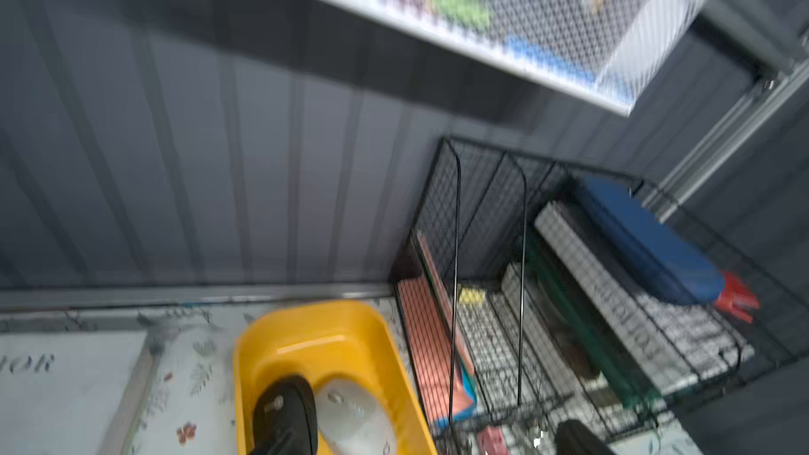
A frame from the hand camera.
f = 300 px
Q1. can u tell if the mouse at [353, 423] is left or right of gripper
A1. left

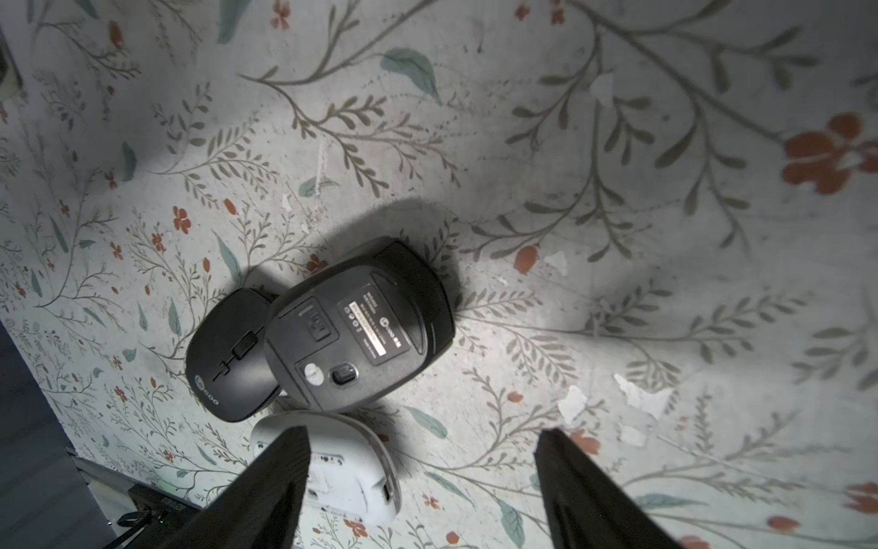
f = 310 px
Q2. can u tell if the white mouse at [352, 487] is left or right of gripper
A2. left

